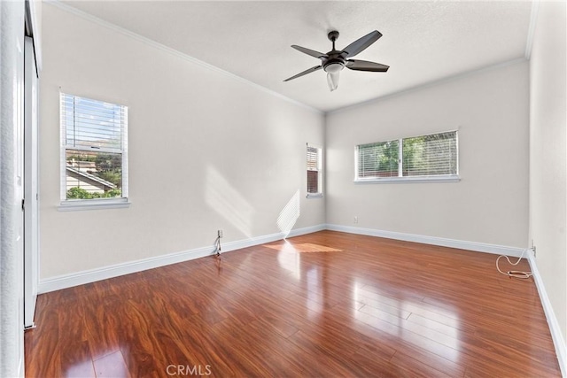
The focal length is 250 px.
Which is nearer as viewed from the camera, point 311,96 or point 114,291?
point 114,291

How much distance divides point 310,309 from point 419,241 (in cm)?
336

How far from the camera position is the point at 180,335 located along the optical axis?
173cm

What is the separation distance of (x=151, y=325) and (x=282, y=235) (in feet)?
10.8

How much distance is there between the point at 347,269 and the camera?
3.10 meters

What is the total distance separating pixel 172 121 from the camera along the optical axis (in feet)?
11.1

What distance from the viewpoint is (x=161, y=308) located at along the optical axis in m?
2.12

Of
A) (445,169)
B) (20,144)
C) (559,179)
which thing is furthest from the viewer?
(445,169)

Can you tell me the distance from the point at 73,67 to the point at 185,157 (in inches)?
58.3

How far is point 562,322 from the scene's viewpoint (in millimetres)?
1485

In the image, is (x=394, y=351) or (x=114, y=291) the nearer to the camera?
(x=394, y=351)

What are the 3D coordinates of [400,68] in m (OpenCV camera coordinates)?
(1.83, -1.88, 3.84)

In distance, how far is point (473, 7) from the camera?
8.32 ft

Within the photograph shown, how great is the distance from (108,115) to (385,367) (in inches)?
140

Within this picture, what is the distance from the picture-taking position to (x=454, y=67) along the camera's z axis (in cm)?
382

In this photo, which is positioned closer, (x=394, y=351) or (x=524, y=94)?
(x=394, y=351)

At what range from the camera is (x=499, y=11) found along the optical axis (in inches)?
102

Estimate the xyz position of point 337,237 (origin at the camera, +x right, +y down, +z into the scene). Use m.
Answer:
(1.10, 1.00, 5.05)

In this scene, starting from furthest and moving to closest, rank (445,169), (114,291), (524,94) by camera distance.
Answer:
(445,169) > (524,94) > (114,291)

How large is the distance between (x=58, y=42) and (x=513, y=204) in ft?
19.9

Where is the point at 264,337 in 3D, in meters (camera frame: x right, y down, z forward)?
(-0.13, 1.03, 1.71)

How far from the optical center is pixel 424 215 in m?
4.50

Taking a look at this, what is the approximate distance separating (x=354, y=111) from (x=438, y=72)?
183cm
